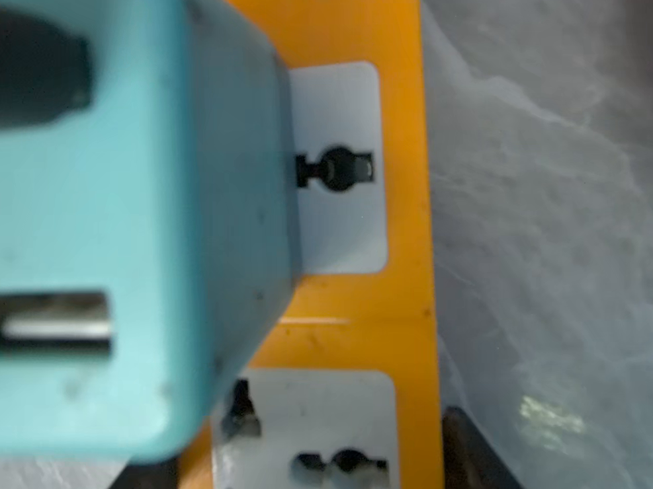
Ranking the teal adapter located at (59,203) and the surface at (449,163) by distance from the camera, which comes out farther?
That would be the surface at (449,163).
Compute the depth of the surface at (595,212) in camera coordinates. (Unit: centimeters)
Roughly 9.9 cm from the viewpoint.
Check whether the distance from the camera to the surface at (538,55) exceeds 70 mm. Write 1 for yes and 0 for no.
1
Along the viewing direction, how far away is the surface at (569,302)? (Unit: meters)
The camera is 0.103 m from the surface at (569,302).
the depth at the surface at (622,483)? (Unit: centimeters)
10.7 cm.
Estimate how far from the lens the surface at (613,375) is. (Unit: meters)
Its depth is about 0.104 m.
